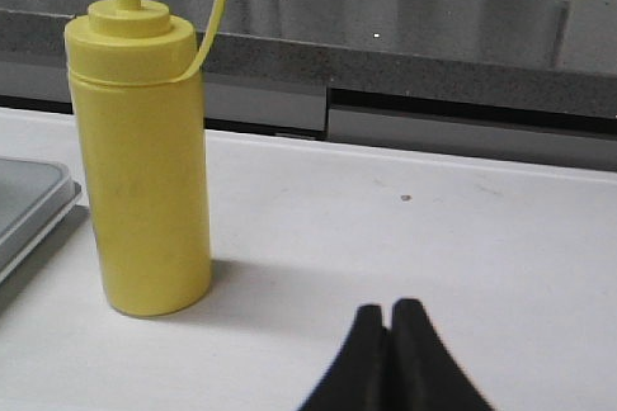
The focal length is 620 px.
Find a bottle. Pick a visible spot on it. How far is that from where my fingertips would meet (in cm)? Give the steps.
Where the fingertips would meet: at (404, 350), depth ≈ 11.7 cm
Bottle: at (133, 55), depth ≈ 29.6 cm
Forward = object depth − fingertip depth = 29.6 − 11.7 = 17.9 cm
Right of the fingertips ≈ -12.3 cm
Down from the fingertips ≈ -9.0 cm
Distance = √(forward² + right² + down²) = √(17.9² + (-12.3)² + (-9.0)²) = 23.5 cm
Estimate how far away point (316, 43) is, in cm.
55.2
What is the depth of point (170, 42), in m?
0.30
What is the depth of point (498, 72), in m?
0.55
